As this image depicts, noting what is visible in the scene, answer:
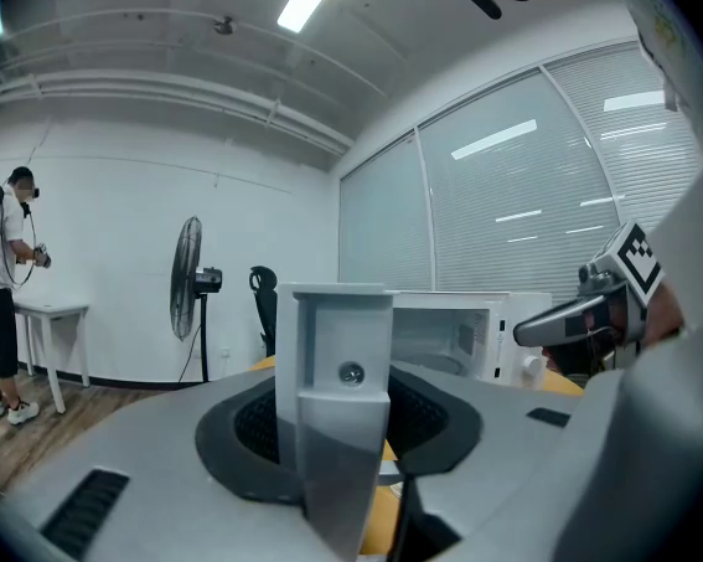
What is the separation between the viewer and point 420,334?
61.1cm

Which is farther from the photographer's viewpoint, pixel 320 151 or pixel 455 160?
pixel 320 151

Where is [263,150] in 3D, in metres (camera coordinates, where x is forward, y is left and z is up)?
(1.778, 1.024, 1.539)

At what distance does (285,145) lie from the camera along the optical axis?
1.953 meters

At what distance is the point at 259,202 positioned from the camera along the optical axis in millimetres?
1752

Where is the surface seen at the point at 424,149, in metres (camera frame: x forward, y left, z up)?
(1.251, -0.599, 1.034)

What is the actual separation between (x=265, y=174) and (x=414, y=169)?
5.201 feet

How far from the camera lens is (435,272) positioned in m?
1.188

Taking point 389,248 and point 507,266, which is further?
point 389,248

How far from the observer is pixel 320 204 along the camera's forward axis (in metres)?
2.188

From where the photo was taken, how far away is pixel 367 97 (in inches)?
68.50

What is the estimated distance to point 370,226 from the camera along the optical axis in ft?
5.552

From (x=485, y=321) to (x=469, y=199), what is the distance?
1.001 metres

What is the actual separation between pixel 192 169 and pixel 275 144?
3.418ft

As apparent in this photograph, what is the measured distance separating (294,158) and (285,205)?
0.712 m

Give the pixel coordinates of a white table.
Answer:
(51,314)

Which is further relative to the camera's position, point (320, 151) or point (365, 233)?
point (320, 151)

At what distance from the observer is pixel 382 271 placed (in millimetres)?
1545
